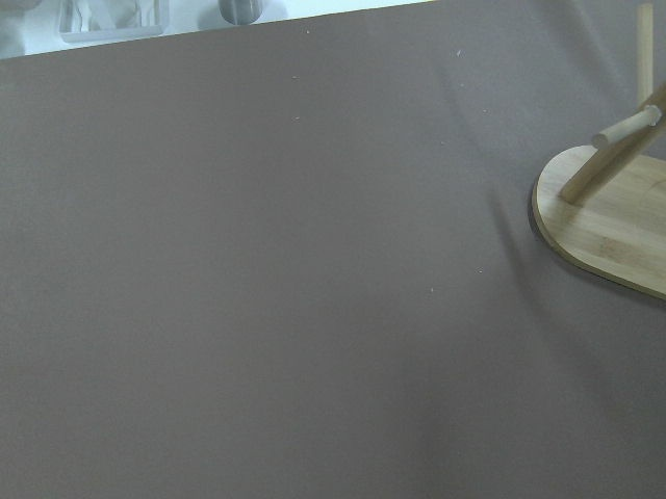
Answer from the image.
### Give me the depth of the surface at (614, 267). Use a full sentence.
The surface at (614, 267) lies at roughly 41.8 centimetres from the camera.

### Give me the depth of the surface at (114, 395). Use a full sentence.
The surface at (114, 395) lies at roughly 37.2 centimetres from the camera.

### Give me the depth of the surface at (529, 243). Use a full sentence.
The surface at (529, 243) lies at roughly 43.2 centimetres from the camera.

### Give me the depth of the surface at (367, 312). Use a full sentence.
The surface at (367, 312) lies at roughly 40.3 centimetres from the camera.

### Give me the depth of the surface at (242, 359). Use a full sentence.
The surface at (242, 359) lies at roughly 38.6 centimetres from the camera.

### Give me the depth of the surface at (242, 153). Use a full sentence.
The surface at (242, 153) lies at roughly 45.5 centimetres from the camera.

